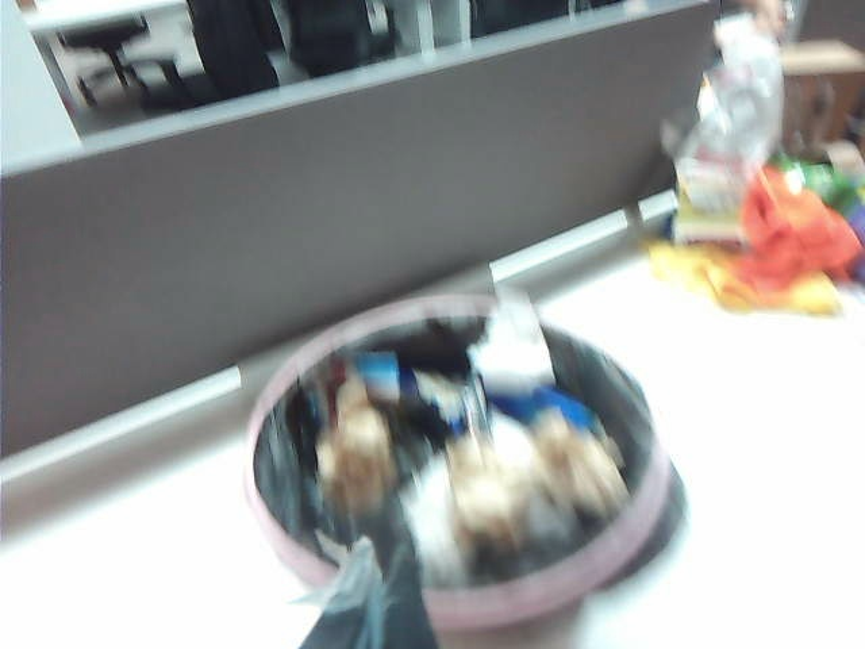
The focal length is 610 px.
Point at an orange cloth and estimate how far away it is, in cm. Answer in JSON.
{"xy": [800, 237], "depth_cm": 83.1}
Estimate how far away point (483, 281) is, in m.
0.87
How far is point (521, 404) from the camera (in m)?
0.41
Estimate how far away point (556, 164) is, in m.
0.87
